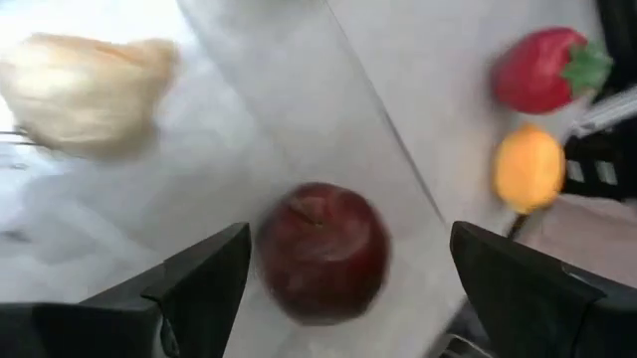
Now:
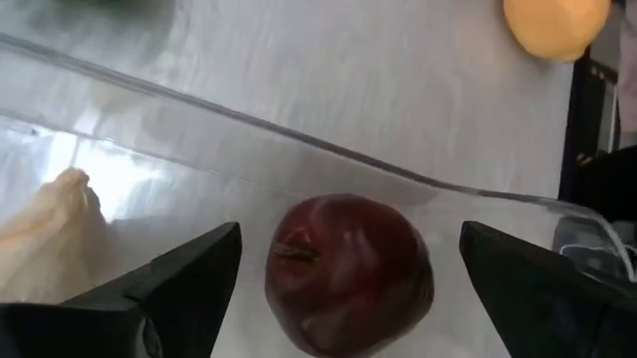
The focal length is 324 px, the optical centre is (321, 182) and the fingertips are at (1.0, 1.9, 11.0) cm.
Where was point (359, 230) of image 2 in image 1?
[364, 223]
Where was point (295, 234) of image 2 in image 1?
[312, 200]
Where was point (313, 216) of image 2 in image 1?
[332, 195]
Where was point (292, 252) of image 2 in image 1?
[302, 211]
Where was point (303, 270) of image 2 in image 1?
[303, 229]
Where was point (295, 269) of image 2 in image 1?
[297, 226]
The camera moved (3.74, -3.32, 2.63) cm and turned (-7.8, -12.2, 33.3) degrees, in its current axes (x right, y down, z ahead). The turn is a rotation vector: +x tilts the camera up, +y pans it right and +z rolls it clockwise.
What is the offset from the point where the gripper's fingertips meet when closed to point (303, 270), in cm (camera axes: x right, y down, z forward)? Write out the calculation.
Same point in image 1: (303, 229)
Lens distortion: small
With the camera's turn undone = (303, 229) rotated by (7.8, 12.2, -33.3) degrees = (385, 170)
Disparity in y = 170 - 270 = -100 px
Pixels from centre = 170 - 182 = -12 px
Depth = (focal length * move down - pixels from centre * move ahead) / disparity = (324 * (-3.32) - (-12) * 2.63) / (-100) = (-1075.68 - (-31.56)) / (-100) = -1044.12 / (-100) = 10.4 cm
Right of the camera = (x - centre x) * depth / focal length = (303 - 321) * 10.4 / 324 = -0.6 cm
Down from the camera = (y - centre y) * depth / focal length = (270 - 182) * 10.4 / 324 = 2.8 cm
From the fingertips = (right, down, depth) - fingertips = (-0.6, 2.8, 10.4) - (1.0, 1.9, 11.0) = (-1.6, 0.9, -0.6) cm
Between the fingers? yes
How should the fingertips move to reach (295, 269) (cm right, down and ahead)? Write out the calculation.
Same point in image 1: (297, 226)
Lens distortion: small
With the camera's turn undone = (297, 226) rotated by (7.8, 12.2, -33.3) degrees = (378, 170)
Disparity in y = 170 - 269 = -99 px
Pixels from centre = 170 - 182 = -12 px
Depth = (focal length * move down - pixels from centre * move ahead) / disparity = (324 * (-3.32) - (-12) * 2.63) / (-99) = (-1075.68 - (-31.56)) / (-99) = -1044.12 / (-99) = 10.5 cm
Right of the camera = (x - centre x) * depth / focal length = (295 - 321) * 10.5 / 324 = -0.8 cm
Down from the camera = (y - centre y) * depth / focal length = (269 - 182) * 10.5 / 324 = 2.8 cm
From the fingertips = (right, down, depth) - fingertips = (-0.8, 2.8, 10.5) - (1.0, 1.9, 11.0) = (-1.8, 0.9, -0.5) cm
Between the fingers? yes
